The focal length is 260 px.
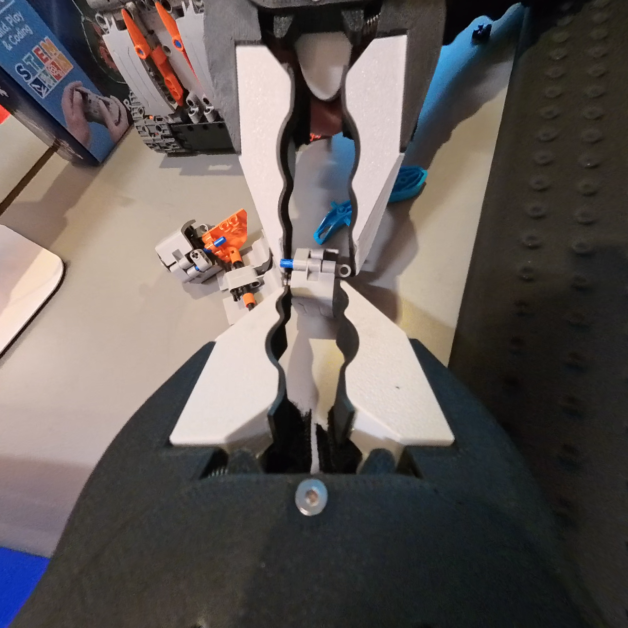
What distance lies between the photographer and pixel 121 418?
0.186m

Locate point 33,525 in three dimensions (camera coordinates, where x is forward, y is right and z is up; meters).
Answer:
(0.171, -0.181, -0.137)

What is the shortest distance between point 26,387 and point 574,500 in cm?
35.4

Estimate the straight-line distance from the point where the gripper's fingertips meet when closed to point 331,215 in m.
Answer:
0.077

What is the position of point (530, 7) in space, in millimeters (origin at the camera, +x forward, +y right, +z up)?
(231, 190, 269)

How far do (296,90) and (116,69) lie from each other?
0.324m

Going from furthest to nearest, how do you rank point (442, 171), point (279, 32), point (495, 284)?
point (442, 171)
point (495, 284)
point (279, 32)

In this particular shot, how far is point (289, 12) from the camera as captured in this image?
105 millimetres

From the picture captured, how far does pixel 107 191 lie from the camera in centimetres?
28.6

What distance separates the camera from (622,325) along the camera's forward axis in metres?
0.127

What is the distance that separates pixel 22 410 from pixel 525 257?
1.203 ft

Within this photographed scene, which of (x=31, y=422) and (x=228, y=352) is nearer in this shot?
(x=228, y=352)

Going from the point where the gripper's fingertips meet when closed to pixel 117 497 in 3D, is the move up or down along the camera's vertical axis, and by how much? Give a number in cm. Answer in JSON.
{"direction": "down", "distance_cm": 5.2}

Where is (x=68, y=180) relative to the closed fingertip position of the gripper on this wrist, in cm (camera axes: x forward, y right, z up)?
(15.9, -28.9, 14.2)

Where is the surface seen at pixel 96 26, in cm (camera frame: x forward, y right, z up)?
(26.8, -22.1, 29.3)

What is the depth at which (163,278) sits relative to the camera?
0.226 metres

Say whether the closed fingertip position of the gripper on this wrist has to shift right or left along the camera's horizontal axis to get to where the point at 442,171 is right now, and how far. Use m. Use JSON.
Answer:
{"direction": "right", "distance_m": 0.101}

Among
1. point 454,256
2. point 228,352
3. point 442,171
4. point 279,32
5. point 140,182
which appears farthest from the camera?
point 140,182

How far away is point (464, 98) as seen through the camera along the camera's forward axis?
0.230 m

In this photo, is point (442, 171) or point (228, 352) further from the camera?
point (442, 171)

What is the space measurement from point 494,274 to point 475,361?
0.053 metres

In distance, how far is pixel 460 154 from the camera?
209 millimetres

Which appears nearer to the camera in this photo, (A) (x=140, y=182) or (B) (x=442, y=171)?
(B) (x=442, y=171)

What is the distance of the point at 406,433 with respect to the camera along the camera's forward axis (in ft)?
0.210

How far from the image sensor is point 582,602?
4.1 centimetres

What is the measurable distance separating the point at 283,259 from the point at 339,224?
69 millimetres

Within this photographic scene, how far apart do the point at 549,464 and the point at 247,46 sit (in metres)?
0.223
